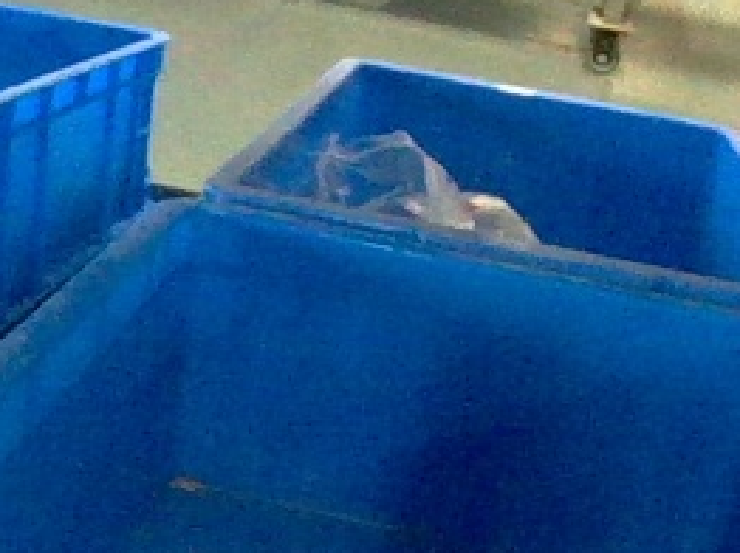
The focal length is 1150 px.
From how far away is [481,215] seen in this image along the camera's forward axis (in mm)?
910

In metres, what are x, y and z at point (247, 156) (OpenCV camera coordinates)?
(-0.071, -0.069, 0.663)

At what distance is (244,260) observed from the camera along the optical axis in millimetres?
573

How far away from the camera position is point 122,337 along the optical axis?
48.9 centimetres

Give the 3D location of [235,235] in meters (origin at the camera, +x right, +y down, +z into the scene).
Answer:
(-0.067, -0.020, 0.570)

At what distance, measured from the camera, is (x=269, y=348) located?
0.584 m

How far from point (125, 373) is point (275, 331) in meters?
0.101

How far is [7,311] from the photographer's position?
2.518ft

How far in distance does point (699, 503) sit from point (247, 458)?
235 millimetres

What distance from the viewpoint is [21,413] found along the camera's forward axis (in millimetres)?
378

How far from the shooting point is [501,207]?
0.935 metres

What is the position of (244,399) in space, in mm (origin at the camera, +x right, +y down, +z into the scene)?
(-66, 65, 594)

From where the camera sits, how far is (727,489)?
55.4 centimetres

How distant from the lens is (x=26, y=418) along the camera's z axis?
386 millimetres
